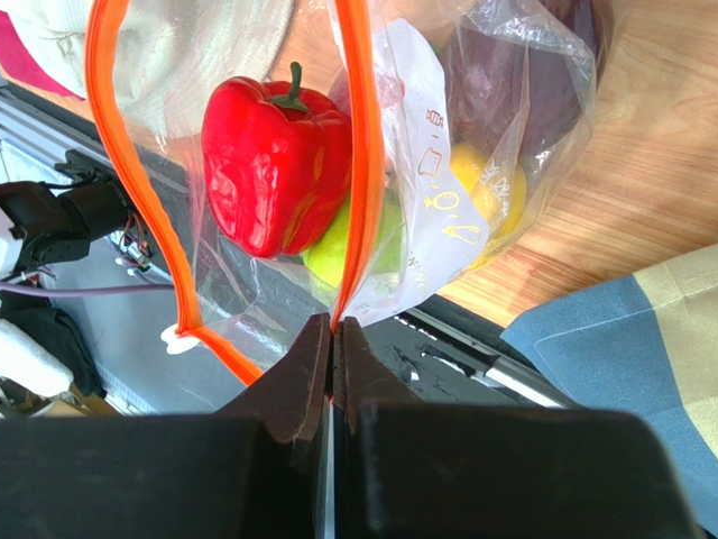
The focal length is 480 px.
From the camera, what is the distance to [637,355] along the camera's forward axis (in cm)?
24.0

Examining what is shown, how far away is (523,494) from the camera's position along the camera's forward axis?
3.1 centimetres

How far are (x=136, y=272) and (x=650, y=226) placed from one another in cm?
57.4

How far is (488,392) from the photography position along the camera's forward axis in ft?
1.30

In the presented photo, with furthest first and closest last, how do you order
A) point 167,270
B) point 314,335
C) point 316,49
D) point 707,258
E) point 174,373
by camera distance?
1. point 174,373
2. point 167,270
3. point 316,49
4. point 707,258
5. point 314,335

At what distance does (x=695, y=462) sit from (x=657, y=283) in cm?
8.1

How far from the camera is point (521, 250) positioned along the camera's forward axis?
32.8cm

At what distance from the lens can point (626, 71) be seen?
25.1 centimetres

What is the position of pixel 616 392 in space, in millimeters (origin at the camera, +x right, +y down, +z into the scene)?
(126, 60, 244)

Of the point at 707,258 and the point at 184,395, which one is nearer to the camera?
the point at 707,258

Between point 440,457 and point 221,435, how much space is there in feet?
0.05

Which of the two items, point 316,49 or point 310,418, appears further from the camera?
point 316,49

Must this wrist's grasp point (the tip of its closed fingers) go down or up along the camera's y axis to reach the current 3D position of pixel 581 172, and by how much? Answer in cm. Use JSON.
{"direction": "up", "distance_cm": 7.2}

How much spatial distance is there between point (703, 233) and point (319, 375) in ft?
0.85

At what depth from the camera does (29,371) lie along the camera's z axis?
0.84 metres

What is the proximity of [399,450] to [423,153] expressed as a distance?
5.15 inches

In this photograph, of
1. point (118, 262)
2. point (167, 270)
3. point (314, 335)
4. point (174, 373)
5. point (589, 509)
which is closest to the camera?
point (589, 509)

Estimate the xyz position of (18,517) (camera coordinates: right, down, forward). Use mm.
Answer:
(-21, 16, 29)

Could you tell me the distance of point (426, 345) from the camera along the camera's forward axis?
41.0cm

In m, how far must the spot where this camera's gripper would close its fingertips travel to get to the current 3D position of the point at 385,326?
0.28

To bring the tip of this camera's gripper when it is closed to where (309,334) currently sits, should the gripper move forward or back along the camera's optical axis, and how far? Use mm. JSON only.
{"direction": "back", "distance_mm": 25}

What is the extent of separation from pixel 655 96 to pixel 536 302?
145 mm

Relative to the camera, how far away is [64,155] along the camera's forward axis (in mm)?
601

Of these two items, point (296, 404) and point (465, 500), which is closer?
point (465, 500)

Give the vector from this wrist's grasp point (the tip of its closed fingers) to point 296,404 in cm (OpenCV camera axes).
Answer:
(-0.1, 0.6, -6.9)

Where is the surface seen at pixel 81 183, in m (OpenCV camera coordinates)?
(-0.326, -0.101, 0.545)

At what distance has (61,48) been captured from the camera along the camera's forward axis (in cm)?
33.3
